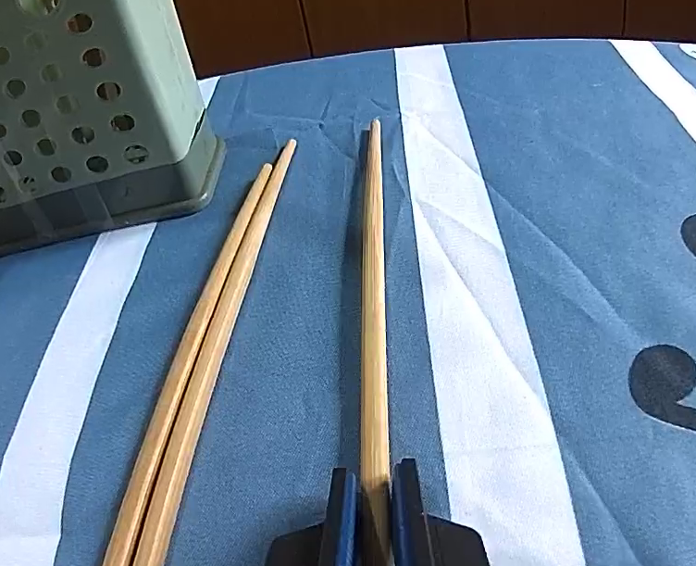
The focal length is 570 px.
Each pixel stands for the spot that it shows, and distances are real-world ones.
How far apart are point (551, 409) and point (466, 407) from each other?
0.022 metres

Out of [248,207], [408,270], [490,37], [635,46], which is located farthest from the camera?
[490,37]

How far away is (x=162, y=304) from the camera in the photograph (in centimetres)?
19.2

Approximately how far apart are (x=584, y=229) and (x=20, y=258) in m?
0.238

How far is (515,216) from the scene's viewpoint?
19.5cm

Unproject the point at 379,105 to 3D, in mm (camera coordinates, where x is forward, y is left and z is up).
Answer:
(270, -14, 87)

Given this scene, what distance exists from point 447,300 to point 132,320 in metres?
0.107

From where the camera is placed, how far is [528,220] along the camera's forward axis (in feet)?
0.632

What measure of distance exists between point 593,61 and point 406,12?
1096mm

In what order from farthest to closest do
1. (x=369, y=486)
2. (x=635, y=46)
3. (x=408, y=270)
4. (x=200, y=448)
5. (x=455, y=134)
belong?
1. (x=635, y=46)
2. (x=455, y=134)
3. (x=408, y=270)
4. (x=200, y=448)
5. (x=369, y=486)

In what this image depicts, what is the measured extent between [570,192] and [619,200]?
19mm

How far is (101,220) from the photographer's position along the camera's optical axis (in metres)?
0.231

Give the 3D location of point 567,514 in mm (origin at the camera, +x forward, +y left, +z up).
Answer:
(116, -50, -52)

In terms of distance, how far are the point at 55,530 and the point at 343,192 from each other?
0.156m

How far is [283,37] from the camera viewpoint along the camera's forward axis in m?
1.283

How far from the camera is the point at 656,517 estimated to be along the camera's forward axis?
111 mm

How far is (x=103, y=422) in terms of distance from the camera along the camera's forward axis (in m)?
0.158

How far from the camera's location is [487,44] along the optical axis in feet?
1.021

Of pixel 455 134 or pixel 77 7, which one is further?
pixel 455 134

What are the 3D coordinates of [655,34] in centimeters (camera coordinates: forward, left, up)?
(127.0, -80.5, 68.8)

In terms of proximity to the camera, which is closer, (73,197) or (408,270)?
(408,270)

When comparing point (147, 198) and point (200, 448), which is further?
point (147, 198)

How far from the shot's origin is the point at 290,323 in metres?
0.175
